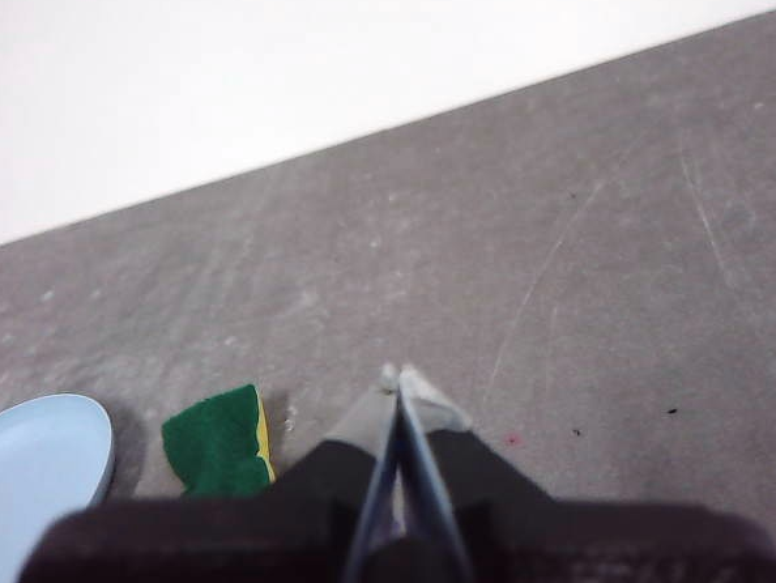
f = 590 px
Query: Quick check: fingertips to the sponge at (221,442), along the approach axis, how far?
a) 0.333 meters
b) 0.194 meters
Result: b
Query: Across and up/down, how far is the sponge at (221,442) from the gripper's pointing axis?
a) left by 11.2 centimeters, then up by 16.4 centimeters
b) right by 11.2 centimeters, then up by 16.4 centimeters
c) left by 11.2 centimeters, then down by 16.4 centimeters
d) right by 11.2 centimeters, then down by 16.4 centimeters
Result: c
